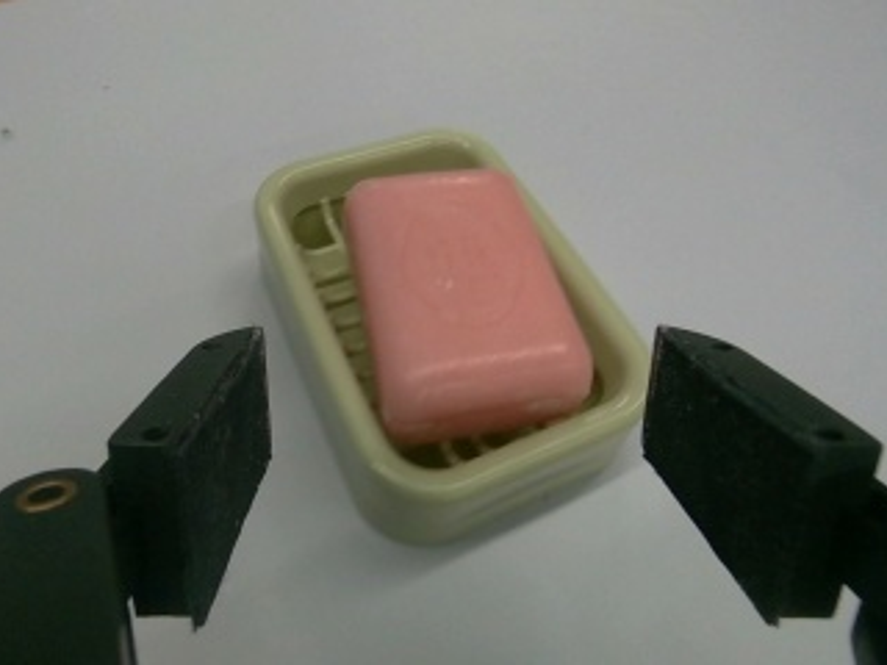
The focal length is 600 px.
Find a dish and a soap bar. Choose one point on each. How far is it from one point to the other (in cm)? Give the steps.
Dish: pixel (431, 500), depth ≈ 14.1 cm
Soap bar: pixel (461, 297), depth ≈ 15.4 cm
Offset across the image ≈ 4.9 cm
Depth offset = 15.4 - 14.1 = 1.3 cm
Distance = sqrt(offset across the image^2 + depth offset^2) = sqrt(4.9^2 + 1.3^2) = 5.1 cm
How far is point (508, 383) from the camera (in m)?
0.146
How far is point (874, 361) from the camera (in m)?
0.203
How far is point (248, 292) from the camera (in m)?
0.208
